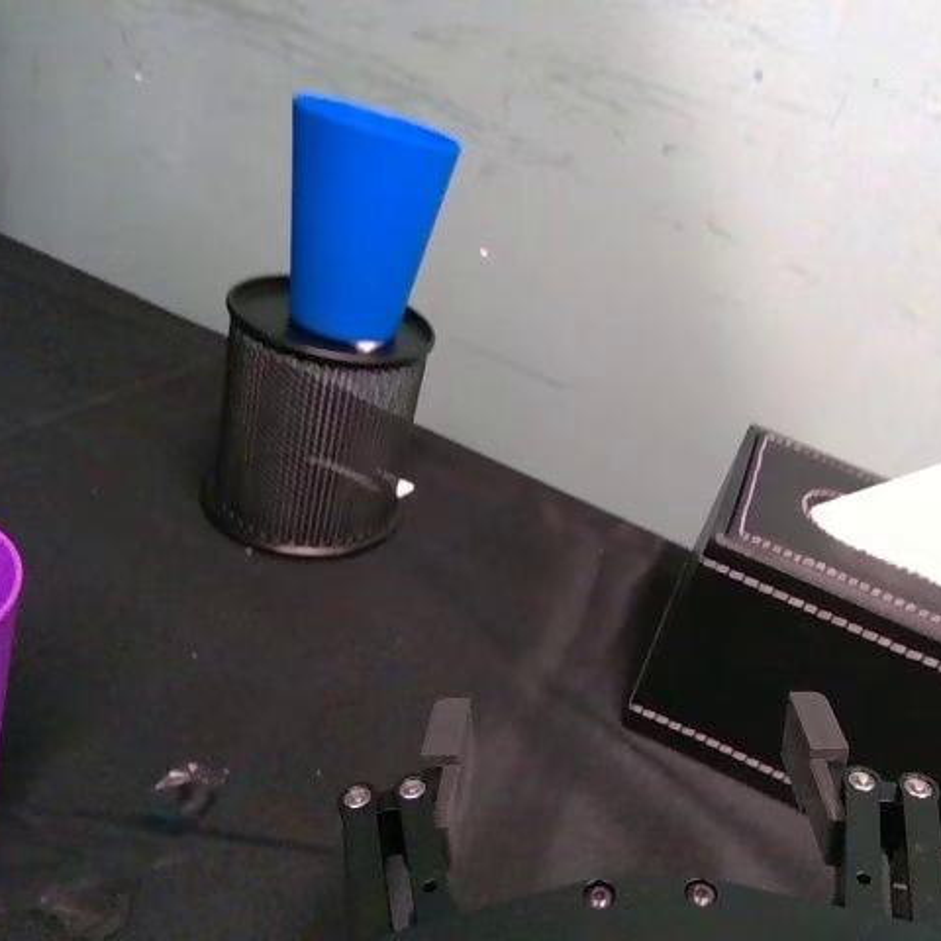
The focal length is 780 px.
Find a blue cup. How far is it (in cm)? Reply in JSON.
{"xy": [371, 171], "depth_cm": 26.9}
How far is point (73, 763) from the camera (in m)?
0.225
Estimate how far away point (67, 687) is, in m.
0.245
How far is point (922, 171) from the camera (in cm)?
55.8
